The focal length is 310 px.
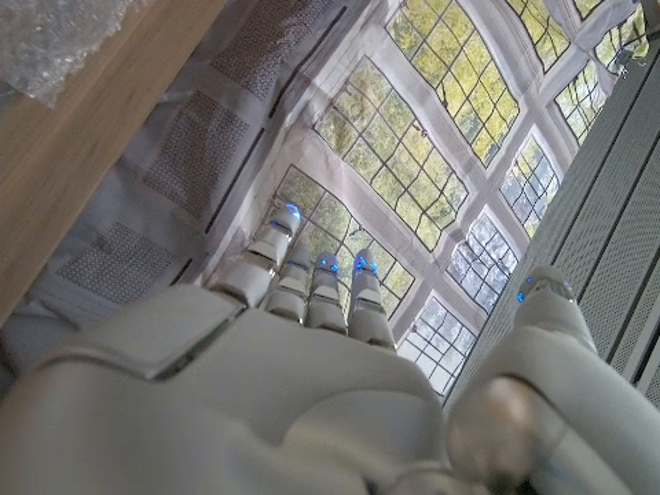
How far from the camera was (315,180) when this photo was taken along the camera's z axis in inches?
20.53

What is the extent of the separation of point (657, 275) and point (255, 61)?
1.48m

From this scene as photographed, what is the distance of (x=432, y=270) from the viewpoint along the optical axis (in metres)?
0.66

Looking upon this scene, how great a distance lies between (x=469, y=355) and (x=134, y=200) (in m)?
0.79

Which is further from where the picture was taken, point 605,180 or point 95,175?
point 605,180

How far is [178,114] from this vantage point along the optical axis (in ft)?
1.71

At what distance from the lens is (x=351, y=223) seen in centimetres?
55.3

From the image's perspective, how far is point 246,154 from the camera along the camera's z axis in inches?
20.72

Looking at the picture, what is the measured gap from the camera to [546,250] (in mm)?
1408

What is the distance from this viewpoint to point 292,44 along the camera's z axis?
1.688ft

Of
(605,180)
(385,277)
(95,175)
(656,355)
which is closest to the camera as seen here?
(95,175)

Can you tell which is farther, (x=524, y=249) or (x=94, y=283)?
(x=524, y=249)

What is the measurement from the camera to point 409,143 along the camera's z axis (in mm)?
581

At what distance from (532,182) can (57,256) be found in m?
0.96

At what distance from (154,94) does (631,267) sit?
159.7 centimetres

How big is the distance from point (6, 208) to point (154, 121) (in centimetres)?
23.6

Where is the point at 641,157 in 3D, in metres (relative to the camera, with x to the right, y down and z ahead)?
(1.433, -0.384, 1.271)

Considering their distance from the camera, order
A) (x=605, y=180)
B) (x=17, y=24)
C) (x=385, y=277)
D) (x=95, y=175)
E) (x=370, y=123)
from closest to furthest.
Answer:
(x=17, y=24)
(x=95, y=175)
(x=370, y=123)
(x=385, y=277)
(x=605, y=180)

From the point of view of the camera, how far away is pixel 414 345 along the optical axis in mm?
670

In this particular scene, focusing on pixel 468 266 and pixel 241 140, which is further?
pixel 468 266

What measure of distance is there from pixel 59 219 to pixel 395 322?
566mm

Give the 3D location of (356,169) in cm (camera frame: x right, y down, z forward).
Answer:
(5.1, -12.8, 55.1)

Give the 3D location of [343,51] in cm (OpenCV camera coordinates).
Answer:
(2.6, -30.7, 53.0)
